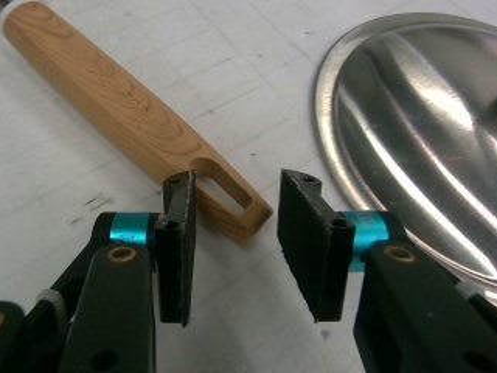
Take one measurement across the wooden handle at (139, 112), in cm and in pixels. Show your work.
Real size ~ 2.2 cm
Endpoints: (113, 142), (154, 95)
Size in the image = sqrt((154 - 113)**2 + (142 - 95)**2) = 62 px
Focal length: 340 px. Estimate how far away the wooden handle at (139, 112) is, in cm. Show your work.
Distance from the camera = focal length * real size / size in the image = 340 * 2.2 / 62 = 12.1 cm
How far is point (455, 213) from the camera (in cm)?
11.6
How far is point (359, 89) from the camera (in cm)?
14.0
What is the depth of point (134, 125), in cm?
11.3
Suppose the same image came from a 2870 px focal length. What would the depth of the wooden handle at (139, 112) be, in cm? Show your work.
Distance from the camera = focal length * real size / size in the image = 2870 * 2.2 / 62 = 101.8 cm
